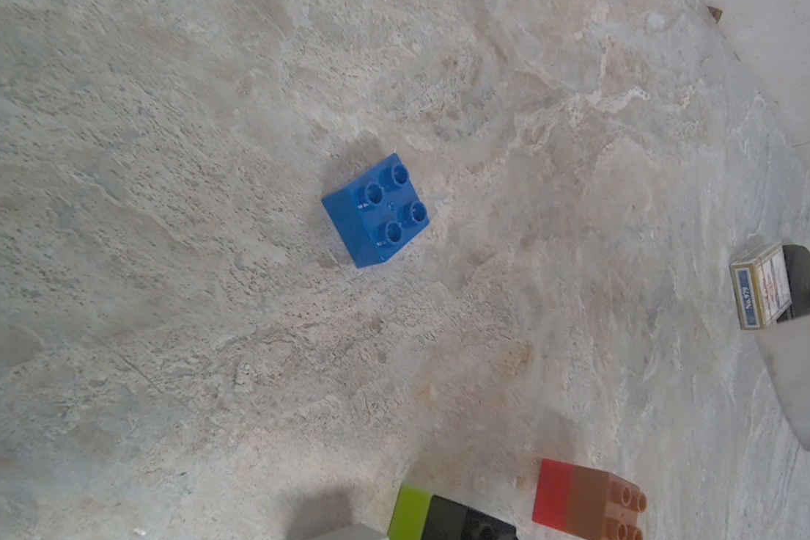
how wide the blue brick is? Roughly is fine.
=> 0.04 m
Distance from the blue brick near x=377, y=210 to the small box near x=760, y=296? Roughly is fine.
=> 0.42 m
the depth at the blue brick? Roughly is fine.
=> 0.19 m
